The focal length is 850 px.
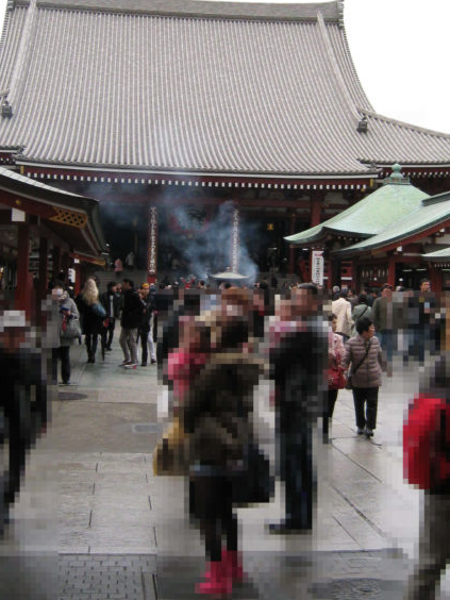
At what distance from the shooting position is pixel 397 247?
2108 cm

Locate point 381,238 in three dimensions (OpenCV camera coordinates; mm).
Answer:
(4032, -1580, 21641)

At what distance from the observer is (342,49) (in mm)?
36117

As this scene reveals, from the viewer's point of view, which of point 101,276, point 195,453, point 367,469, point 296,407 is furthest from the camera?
point 101,276

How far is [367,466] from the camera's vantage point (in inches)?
293

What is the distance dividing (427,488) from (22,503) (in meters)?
3.18

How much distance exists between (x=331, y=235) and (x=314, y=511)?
18.1 metres

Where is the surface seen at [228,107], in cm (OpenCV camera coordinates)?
(13, -724, 3180)

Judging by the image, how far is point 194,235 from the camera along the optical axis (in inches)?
1109

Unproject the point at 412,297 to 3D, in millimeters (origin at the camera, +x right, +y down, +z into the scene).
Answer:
(3578, -53, 16031)

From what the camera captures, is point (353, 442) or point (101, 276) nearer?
point (353, 442)

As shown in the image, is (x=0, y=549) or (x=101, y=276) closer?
(x=0, y=549)

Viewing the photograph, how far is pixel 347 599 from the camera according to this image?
4.41m

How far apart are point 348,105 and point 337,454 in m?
25.7

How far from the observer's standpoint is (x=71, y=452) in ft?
25.3

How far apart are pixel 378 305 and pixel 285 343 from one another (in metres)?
10.4

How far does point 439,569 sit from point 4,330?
8.47 feet

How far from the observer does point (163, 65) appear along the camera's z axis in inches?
1347

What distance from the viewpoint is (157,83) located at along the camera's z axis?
1303 inches

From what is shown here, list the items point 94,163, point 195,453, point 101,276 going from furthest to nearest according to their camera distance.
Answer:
point 101,276, point 94,163, point 195,453

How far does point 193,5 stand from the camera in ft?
121

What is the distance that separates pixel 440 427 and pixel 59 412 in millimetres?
6880
